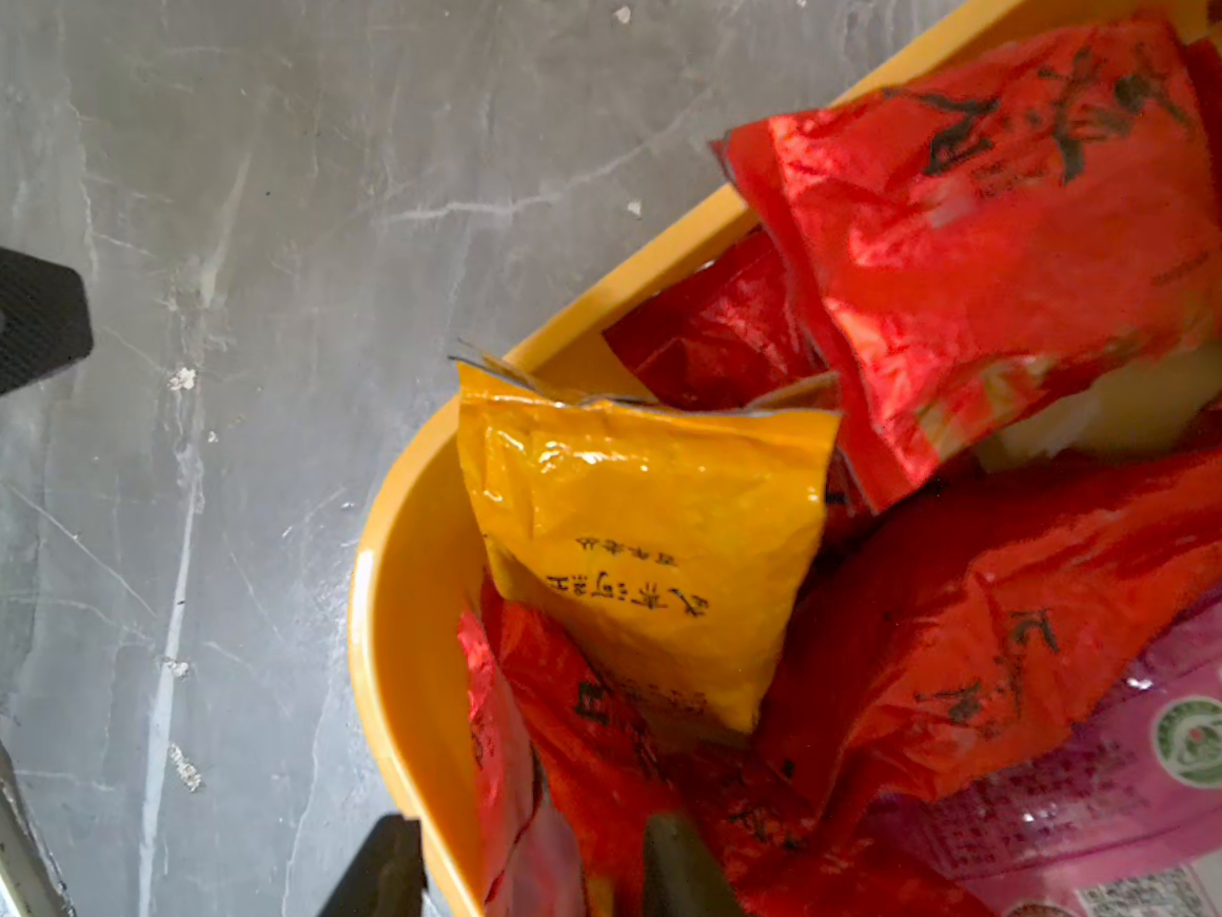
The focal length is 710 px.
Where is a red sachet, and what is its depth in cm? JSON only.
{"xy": [1006, 231], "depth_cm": 9.8}
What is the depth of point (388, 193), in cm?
20.8
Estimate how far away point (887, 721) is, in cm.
11.4
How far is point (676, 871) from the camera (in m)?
0.082
